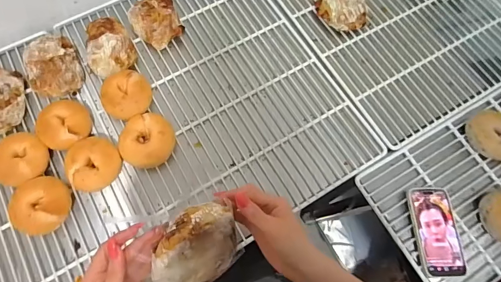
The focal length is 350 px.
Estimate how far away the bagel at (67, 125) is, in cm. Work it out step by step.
Edge pixels: (35, 125), (93, 125)
Real size across the view ≈ 11.6 cm
Size in pixels = 93 - 35 = 58 px
Depth = focal length · real size / size in pixels = 350 · 11.6 / 58 = 70.0 cm
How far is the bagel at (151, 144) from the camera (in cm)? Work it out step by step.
Edge pixels: (118, 141), (176, 141)
Real size across the view ≈ 11.8 cm
Size in pixels = 176 - 118 = 58 px
Depth = focal length · real size / size in pixels = 350 · 11.8 / 58 = 71.2 cm
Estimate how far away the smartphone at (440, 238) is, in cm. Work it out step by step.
Edge pixels: (426, 188), (446, 277)
Real size across the view ≈ 16.6 cm
Size in pixels = √((446 - 426)² + (277 - 188)²) = 91 px
Depth = focal length · real size / size in pixels = 350 · 16.6 / 91 = 63.8 cm
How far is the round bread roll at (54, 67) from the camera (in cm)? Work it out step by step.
Edge pixels: (51, 34), (51, 100)
Real size across the view ≈ 14.3 cm
Size in pixels = 100 - 34 = 66 px
Depth = focal length · real size / size in pixels = 350 · 14.3 / 66 = 75.8 cm
